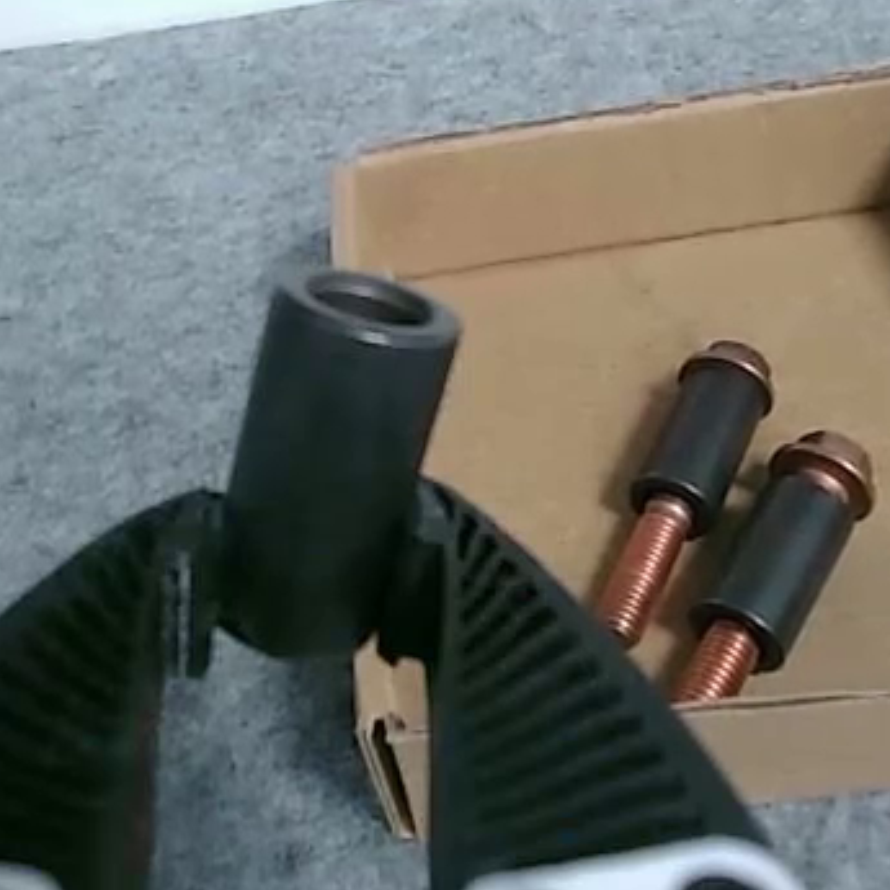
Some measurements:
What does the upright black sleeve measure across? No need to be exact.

2 cm

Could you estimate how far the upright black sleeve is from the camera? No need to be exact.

11 cm

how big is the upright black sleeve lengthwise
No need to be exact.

4 cm

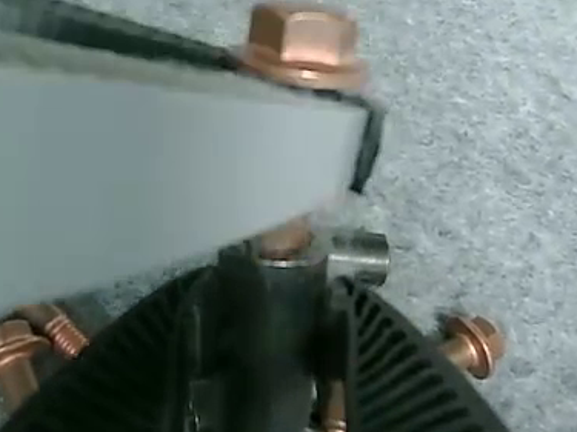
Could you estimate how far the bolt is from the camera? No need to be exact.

9 cm

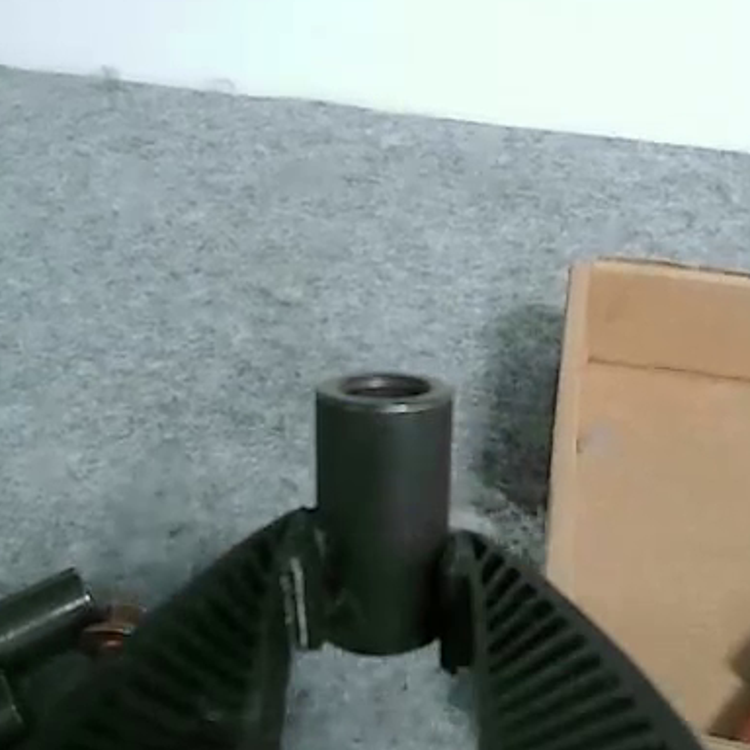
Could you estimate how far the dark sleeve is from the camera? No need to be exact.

12 cm

